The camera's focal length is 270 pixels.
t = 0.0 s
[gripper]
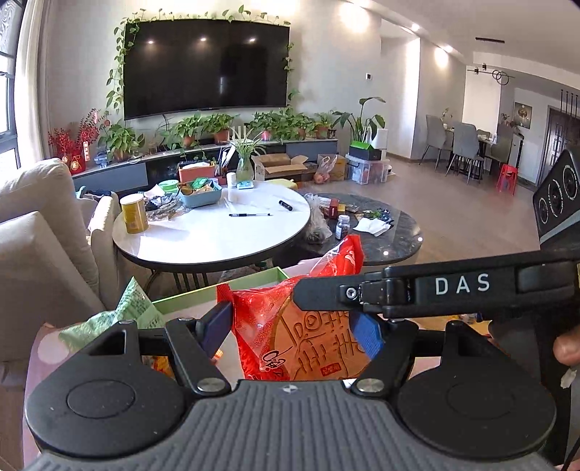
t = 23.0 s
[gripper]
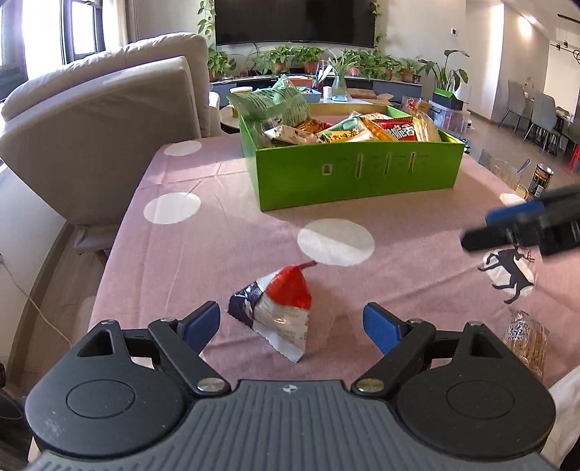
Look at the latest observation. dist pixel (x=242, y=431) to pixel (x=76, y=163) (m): 0.7
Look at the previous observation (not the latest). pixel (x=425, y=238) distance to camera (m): 1.9
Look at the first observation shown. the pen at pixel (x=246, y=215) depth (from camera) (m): 0.9
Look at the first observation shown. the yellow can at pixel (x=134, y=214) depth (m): 0.8
